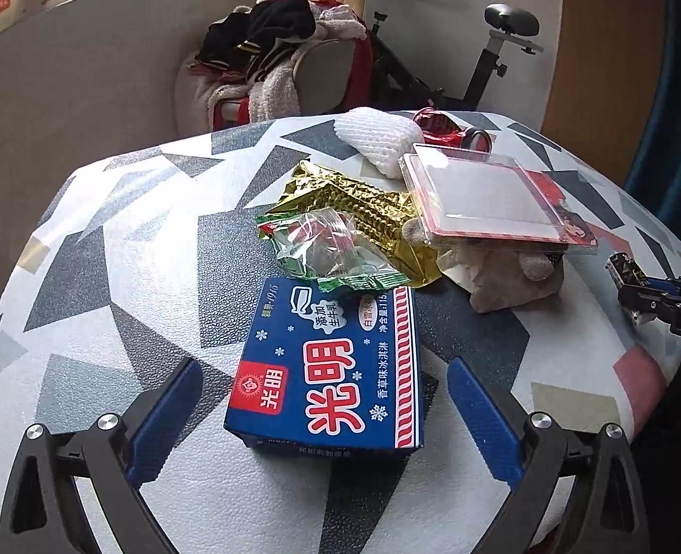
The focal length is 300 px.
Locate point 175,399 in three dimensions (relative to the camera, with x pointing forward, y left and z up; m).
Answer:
(0.084, 0.054, -0.041)

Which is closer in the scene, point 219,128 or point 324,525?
point 324,525

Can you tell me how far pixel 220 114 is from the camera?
2.584ft

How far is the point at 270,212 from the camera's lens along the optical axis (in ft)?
0.673

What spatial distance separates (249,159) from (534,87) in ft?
3.899

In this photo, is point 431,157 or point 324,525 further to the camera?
point 431,157

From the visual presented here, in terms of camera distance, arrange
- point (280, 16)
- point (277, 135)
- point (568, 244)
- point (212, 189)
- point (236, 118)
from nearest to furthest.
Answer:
point (568, 244) → point (212, 189) → point (277, 135) → point (280, 16) → point (236, 118)

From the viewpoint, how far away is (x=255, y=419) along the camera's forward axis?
0.106 m

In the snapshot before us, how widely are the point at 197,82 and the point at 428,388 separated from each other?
3.467 feet

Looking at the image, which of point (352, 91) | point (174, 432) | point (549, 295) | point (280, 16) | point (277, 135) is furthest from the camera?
point (352, 91)

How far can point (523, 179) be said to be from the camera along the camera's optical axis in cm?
21.3

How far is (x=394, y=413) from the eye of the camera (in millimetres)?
109

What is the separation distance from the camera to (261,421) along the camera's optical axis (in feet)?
0.347

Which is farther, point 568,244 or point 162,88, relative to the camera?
point 162,88

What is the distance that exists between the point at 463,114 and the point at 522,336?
1.692 feet

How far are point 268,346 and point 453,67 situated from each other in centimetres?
140.1

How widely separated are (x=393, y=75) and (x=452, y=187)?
110.2cm

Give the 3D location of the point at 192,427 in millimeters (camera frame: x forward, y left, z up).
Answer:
(134, 78, -81)

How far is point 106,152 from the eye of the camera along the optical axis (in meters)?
0.758

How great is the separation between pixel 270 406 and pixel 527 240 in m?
0.176

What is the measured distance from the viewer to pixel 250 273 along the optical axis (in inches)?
8.34

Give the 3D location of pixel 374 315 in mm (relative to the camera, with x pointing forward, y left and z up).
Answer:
(141, -16, -18)

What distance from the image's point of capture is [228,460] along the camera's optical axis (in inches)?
4.90
